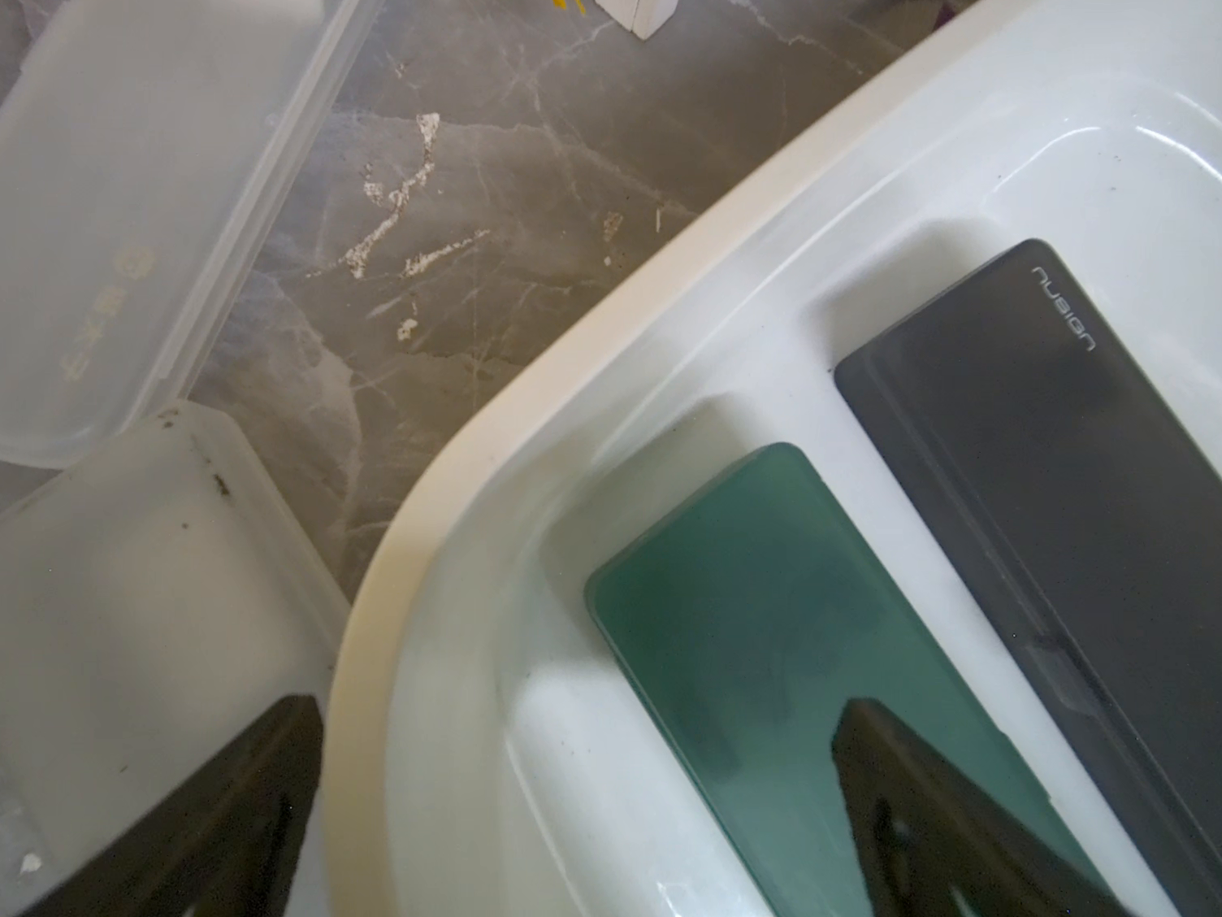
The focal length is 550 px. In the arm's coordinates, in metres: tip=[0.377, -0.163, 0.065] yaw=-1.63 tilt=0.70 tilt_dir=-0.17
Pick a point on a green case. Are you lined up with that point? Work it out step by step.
Green case: at (756, 606)
Spot straight below the gripper: (549, 662)
Offset right in the image ~ 0.051 m
Offset up in the image ~ 0.016 m
Image right, in the arm's axes = (cos(yaw), sin(yaw)) = (cos(-1.63), sin(-1.63)) = (-0.059, -0.998)
Image up, in the arm's axes = (-sin(yaw), cos(yaw)) = (0.998, -0.059)
Move = offset right * image right + offset up * image up = 0.051 * (-0.059, -0.998) + 0.016 * (0.998, -0.059) = (0.013, -0.052) m
New position = tip + move = (0.377, -0.163) + (0.013, -0.052) = (0.390, -0.215) m
Length of the move = sqrt(0.013**2 + (-0.052)**2) = 0.054 m
Lined up (within 0.02 m)? 0.054 >= 0.02, so no
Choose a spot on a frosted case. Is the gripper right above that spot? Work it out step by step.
Frosted case: at (123, 590)
Spot straight below the gripper: (549, 662)
Offset right in the image ~ -0.101 m
Offset up in the image ~ 0.020 m
Image right, in the arm's axes = (cos(yaw), sin(yaw)) = (cos(-1.63), sin(-1.63)) = (-0.059, -0.998)
Image up, in the arm's axes = (-sin(yaw), cos(yaw)) = (0.998, -0.059)
Move = offset right * image right + offset up * image up = -0.101 * (-0.059, -0.998) + 0.020 * (0.998, -0.059) = (0.026, 0.100) m
New position = tip + move = (0.377, -0.163) + (0.026, 0.100) = (0.403, -0.063) m
Length of the move = sqrt(0.026**2 + 0.100**2) = 0.103 m
Lined up (within 0.02 m)? 0.103 >= 0.02, so no
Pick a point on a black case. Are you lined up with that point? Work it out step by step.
Black case: at (1094, 497)
Spot straight below the gripper: (549, 662)
Offset right in the image ~ 0.151 m
Offset up in the image ~ 0.042 m
Image right, in the arm's axes = (cos(yaw), sin(yaw)) = (cos(-1.63), sin(-1.63)) = (-0.059, -0.998)
Image up, in the arm's axes = (-sin(yaw), cos(yaw)) = (0.998, -0.059)
Move = offset right * image right + offset up * image up = 0.151 * (-0.059, -0.998) + 0.042 * (0.998, -0.059) = (0.033, -0.153) m
New position = tip + move = (0.377, -0.163) + (0.033, -0.153) = (0.410, -0.316) m
Length of the move = sqrt(0.033**2 + (-0.153)**2) = 0.157 m
Lined up (within 0.02 m)? 0.157 >= 0.02, so no
